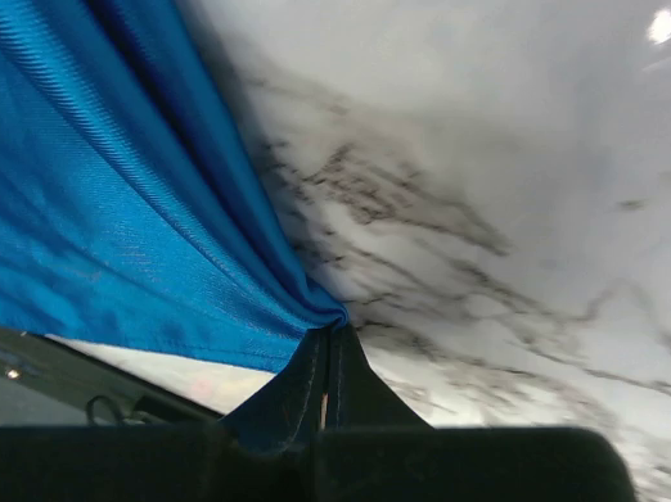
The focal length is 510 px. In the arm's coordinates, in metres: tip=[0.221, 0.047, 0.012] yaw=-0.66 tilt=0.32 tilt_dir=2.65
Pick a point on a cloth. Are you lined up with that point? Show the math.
Cloth: pixel (107, 215)
Going straight down, the gripper lands at: (335, 331)
Gap right in the picture ≈ -0.063 m
Gap up in the picture ≈ 0.032 m
Picture right, in the arm's axes = (cos(yaw), sin(yaw)) = (cos(-0.66), sin(-0.66)) = (0.790, -0.613)
Picture up, in the arm's axes = (-sin(yaw), cos(yaw)) = (0.613, 0.790)
Move = gap right × picture right + gap up × picture up = -0.063 × (0.790, -0.613) + 0.032 × (0.613, 0.790) = (-0.030, 0.064) m
New position = tip + move = (0.221, 0.047) + (-0.030, 0.064) = (0.191, 0.111) m
Length of the move = √((-0.030)² + 0.064²) = 0.071 m
Lined up (within 0.02 m)? 0.071 ≥ 0.02, so no
